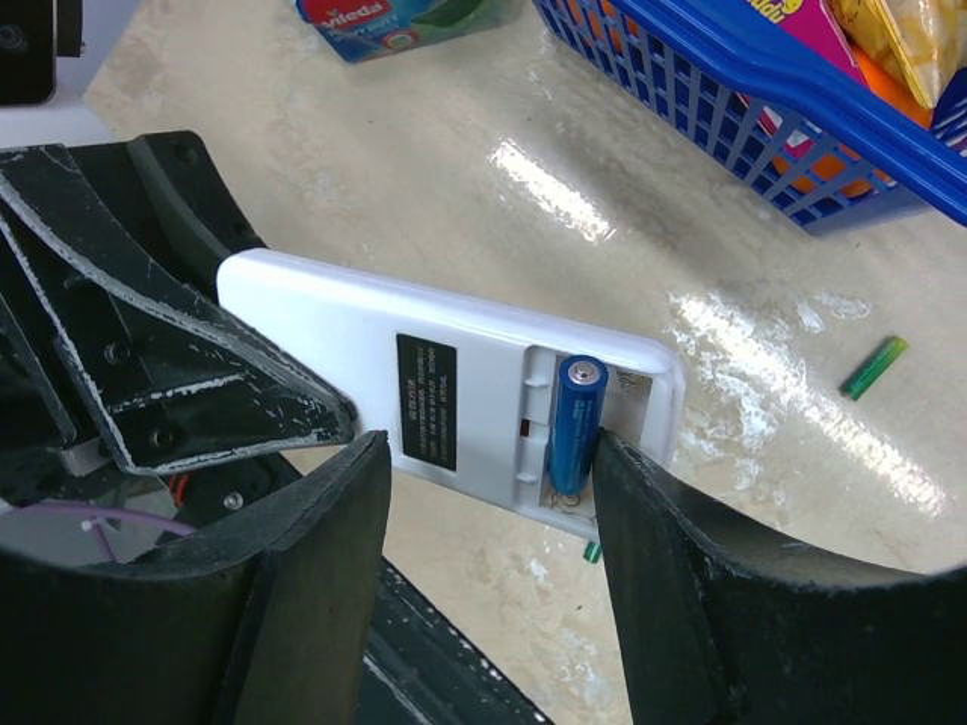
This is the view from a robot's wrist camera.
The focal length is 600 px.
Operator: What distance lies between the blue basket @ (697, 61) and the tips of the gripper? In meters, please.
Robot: 0.133
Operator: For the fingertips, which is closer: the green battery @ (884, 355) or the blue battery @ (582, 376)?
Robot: blue battery
